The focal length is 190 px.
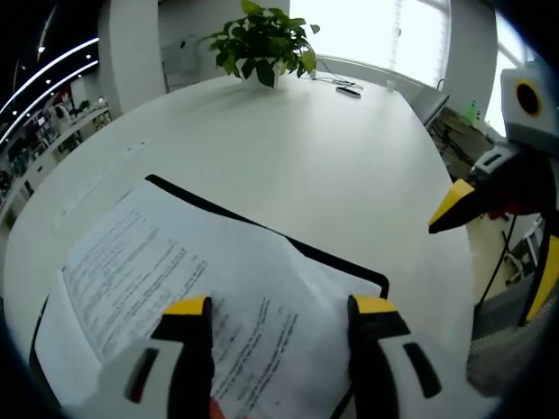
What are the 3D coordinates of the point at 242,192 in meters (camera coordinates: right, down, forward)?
(-0.040, -0.019, 0.206)

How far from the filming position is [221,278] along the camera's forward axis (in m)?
0.129

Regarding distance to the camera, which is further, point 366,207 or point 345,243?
point 366,207

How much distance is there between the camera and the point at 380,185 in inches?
8.82

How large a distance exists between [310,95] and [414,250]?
22.71 inches

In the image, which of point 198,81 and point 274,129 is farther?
point 198,81

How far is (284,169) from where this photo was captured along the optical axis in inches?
9.31

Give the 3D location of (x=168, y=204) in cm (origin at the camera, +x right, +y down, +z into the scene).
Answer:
(-12.1, -0.5, 18.2)

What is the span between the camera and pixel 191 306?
0.273 feet

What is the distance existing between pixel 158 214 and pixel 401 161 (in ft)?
1.199

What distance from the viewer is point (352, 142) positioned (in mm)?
302

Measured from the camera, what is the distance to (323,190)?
211 millimetres

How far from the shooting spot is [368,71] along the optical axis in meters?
1.443

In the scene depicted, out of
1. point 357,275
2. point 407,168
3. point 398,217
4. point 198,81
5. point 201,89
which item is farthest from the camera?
point 198,81

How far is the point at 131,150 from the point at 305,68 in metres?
0.628

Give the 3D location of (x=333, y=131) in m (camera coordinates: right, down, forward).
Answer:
(0.102, -0.150, 0.331)

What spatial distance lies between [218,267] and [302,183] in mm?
134

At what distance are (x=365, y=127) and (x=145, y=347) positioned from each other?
46.6 centimetres

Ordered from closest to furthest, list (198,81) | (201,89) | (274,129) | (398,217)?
1. (398,217)
2. (274,129)
3. (201,89)
4. (198,81)

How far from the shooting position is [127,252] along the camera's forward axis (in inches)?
5.35

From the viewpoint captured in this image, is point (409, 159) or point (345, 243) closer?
point (345, 243)

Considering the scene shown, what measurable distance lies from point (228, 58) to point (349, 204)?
1.953 feet

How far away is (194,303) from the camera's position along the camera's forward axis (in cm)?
8.9
